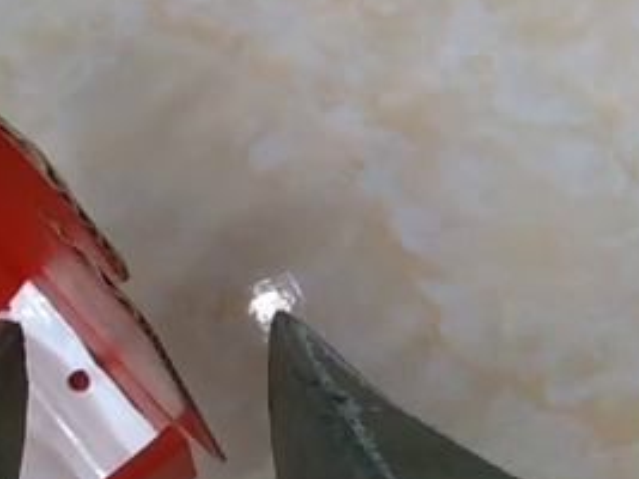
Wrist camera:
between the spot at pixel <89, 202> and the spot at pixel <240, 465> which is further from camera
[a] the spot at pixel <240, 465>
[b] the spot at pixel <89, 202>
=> [b]
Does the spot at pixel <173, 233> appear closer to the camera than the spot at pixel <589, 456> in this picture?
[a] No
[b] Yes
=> [a]
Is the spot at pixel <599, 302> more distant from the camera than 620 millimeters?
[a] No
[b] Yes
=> [a]
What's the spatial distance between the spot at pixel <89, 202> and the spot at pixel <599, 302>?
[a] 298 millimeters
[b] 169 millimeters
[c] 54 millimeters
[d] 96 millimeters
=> [b]
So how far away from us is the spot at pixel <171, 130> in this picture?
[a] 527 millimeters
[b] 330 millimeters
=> [b]
